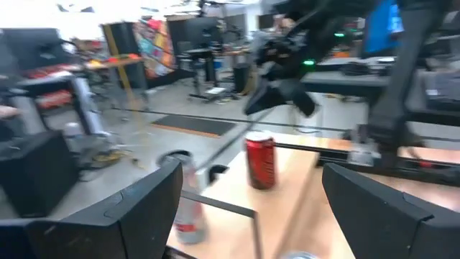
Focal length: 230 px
The red can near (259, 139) is located 0.362 m from the end effector's fingertips.
